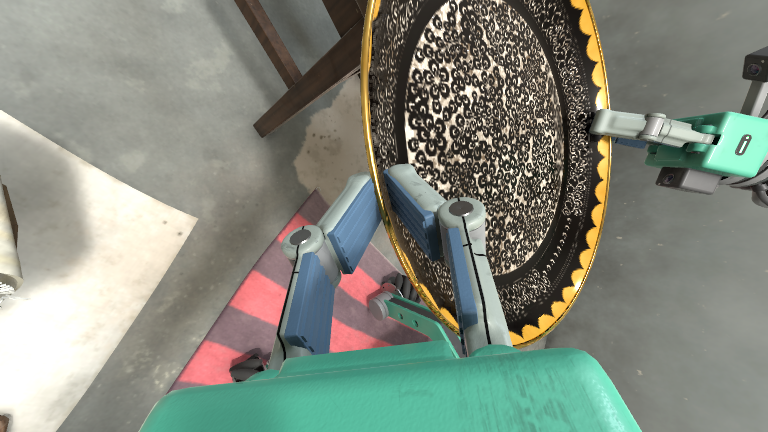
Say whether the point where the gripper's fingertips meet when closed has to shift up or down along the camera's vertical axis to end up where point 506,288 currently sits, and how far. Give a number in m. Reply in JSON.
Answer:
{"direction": "down", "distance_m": 0.068}

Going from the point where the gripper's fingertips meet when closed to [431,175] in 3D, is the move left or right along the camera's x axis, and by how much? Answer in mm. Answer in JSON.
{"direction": "right", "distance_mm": 30}

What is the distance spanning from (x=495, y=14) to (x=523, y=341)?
9.79 inches

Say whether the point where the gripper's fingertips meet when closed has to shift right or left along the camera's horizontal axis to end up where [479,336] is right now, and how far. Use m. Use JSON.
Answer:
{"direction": "right", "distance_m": 0.021}

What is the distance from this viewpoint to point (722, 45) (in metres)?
1.18

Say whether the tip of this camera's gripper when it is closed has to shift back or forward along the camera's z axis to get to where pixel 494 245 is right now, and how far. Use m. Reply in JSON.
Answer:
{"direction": "forward", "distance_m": 0.099}

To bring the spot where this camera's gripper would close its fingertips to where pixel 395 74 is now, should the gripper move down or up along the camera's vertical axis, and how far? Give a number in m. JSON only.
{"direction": "up", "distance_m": 0.073}

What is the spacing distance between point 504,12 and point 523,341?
25.5 cm

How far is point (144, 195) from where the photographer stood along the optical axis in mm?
478

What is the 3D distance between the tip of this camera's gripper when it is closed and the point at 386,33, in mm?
89

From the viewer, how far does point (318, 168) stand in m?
0.67

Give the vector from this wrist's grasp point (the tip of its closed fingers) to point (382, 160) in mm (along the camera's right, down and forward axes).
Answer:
(-1, -21, 18)

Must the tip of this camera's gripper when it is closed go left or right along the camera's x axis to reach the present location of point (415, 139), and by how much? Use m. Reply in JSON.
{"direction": "right", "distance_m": 0.019}

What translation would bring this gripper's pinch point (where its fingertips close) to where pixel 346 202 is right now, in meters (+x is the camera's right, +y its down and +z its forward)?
(-0.015, 0.002, -0.017)

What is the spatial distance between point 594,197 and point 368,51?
300mm

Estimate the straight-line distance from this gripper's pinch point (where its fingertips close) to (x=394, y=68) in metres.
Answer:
0.08

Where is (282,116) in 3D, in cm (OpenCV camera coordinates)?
(-17.1, -16.7, 47.4)

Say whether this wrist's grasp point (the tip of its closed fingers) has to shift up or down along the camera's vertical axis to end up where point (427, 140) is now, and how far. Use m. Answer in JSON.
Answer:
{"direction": "up", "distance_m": 0.041}

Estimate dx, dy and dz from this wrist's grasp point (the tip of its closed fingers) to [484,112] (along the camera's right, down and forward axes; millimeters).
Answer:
(75, -71, 86)

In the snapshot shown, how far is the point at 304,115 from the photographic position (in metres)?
0.65
